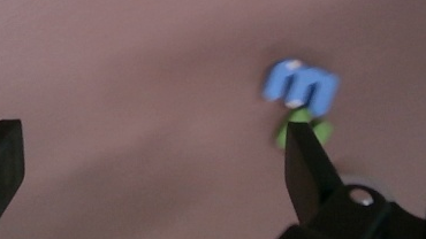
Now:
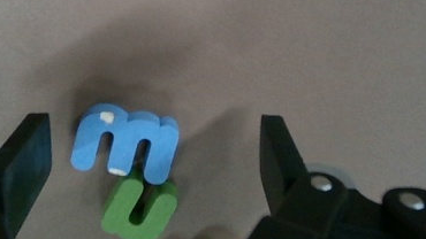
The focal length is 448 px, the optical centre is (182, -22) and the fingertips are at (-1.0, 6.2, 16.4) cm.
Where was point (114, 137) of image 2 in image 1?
[293, 80]
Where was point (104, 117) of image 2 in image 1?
[288, 66]
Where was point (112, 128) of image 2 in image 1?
[292, 73]
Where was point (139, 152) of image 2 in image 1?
[308, 93]
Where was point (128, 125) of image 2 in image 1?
[304, 73]
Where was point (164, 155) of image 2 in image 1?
[327, 94]
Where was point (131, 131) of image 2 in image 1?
[306, 77]
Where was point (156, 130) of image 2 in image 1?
[323, 77]
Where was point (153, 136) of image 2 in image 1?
[321, 81]
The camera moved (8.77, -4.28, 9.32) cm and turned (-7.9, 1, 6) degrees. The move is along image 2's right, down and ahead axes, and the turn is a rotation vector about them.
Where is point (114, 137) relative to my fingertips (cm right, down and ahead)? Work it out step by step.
Same point in image 1: (293, 80)
Lens distortion: small
Without the rotation = (293, 80) rotated by (7.9, -1, -6) degrees = (289, 5)
Shift in x = 289 - 114 = 175 px
Pixels from centre = 289 - 182 = 107 px
Depth = (focal length * move right - pixels from centre * move ahead) / shift = (448 * 8.77 - 107 * 9.32) / 175 = (3928.96 - 997.24) / 175 = 2931.72 / 175 = 16.8 cm
Right of the camera = (x - centre x) * depth / focal length = (114 - 182) * 16.8 / 448 = -2.6 cm
Down from the camera = (y - centre y) * depth / focal length = (137 - (-22)) * 16.8 / 448 = 6.0 cm
From the fingertips = (right, down, depth) - fingertips = (-2.6, 6.0, 16.8) - (-1.0, 6.2, 16.4) = (-1.6, -0.2, 0.4) cm
Between the fingers? yes
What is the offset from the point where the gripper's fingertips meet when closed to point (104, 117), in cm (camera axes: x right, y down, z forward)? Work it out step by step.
Same point in image 1: (288, 66)
Lens distortion: small
Without the rotation = (288, 66) rotated by (7.9, -1, -6) degrees = (283, -8)
Shift in x = 283 - 104 = 179 px
Pixels from centre = 283 - 182 = 101 px
Depth = (focal length * move right - pixels from centre * move ahead) / shift = (448 * 8.77 - 101 * 9.32) / 179 = (3928.96 - 941.32) / 179 = 2987.64 / 179 = 16.7 cm
Right of the camera = (x - centre x) * depth / focal length = (104 - 182) * 16.7 / 448 = -2.9 cm
Down from the camera = (y - centre y) * depth / focal length = (117 - (-22)) * 16.7 / 448 = 5.2 cm
From the fingertips = (right, down, depth) - fingertips = (-2.9, 5.2, 16.7) - (-1.0, 6.2, 16.4) = (-1.9, -1.0, 0.3) cm
Between the fingers? maybe
